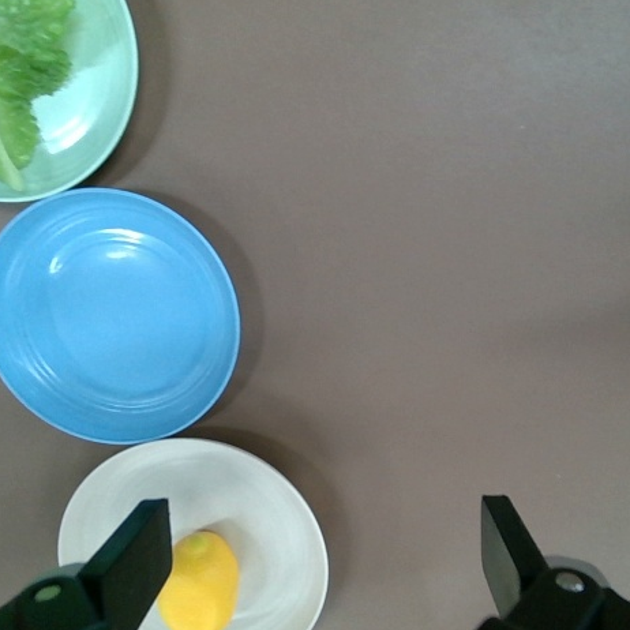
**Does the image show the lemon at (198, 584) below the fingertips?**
yes

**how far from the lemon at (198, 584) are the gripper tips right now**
29.4 centimeters

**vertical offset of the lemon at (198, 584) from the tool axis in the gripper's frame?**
down 17.0 centimeters

